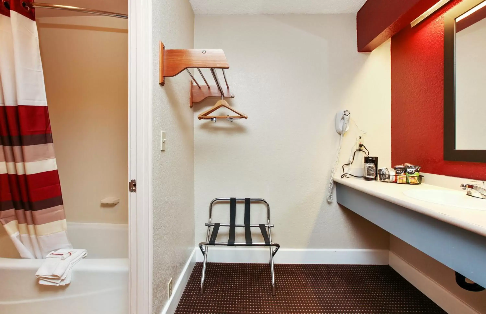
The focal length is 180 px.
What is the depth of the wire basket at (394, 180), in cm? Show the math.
Endpoints: (379, 179), (422, 179)
Physical size ≈ 33.0 cm
Size in the image = 422 - 379 = 43 px
Distance = focal length × physical size / size in the image = 180 × 33.0 / 43 = 138.1 cm
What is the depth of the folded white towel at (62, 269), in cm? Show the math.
Endpoints: (39, 283), (86, 250)
Physical size ≈ 31.2 cm
Size in the image = √((86 - 39)² + (283 - 250)²) = 57 px
Distance = focal length × physical size / size in the image = 180 × 31.2 / 57 = 98.5 cm
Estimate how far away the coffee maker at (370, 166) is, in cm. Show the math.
Endpoints: (370, 155), (370, 180)
Physical size ≈ 21.3 cm
Size in the image = 180 - 155 = 25 px
Distance = focal length × physical size / size in the image = 180 × 21.3 / 25 = 153.4 cm
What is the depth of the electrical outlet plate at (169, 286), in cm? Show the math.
Endpoints: (170, 278), (169, 297)
Physical size ≈ 13.1 cm
Size in the image = √((170 - 169)² + (297 - 278)²) = 19 px
Distance = focal length × physical size / size in the image = 180 × 13.1 / 19 = 124.1 cm
